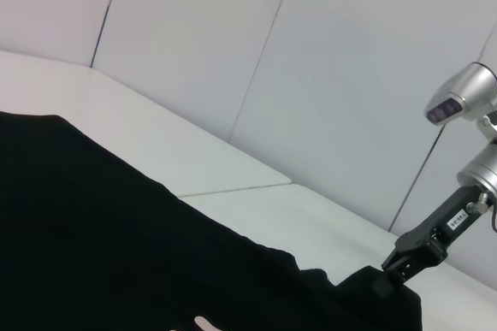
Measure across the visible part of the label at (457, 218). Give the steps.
Real size: about 2.1 cm
Edge pixels: (450, 226), (465, 212)
Size in the image = sqrt((465 - 450)^2 + (226 - 212)^2) = 21 px
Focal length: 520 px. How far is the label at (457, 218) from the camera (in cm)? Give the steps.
Distance from the camera = focal length * real size / size in the image = 520 * 2.1 / 21 = 52.0 cm
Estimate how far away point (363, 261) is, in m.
0.706
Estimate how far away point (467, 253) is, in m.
0.839
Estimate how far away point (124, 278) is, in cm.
42.8
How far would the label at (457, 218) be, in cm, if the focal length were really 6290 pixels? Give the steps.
Distance from the camera = focal length * real size / size in the image = 6290 * 2.1 / 21 = 629.0 cm
